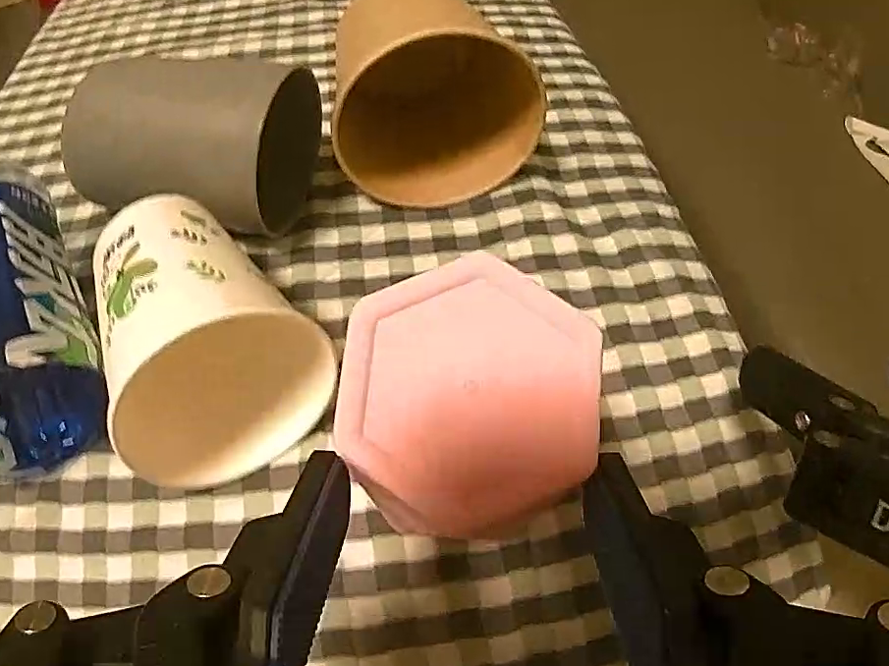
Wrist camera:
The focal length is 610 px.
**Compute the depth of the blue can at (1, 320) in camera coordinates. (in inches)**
Estimated at 5.5in.

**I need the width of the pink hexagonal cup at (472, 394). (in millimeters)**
About 49mm across.

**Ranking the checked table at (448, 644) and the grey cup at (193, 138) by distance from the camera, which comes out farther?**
The more distant is the grey cup.

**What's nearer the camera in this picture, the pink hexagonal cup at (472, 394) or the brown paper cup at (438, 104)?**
Should be the pink hexagonal cup.

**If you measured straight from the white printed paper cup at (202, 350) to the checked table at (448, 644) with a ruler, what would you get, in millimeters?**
Roughly 111mm.

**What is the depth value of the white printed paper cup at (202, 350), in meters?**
It's 0.147m away.

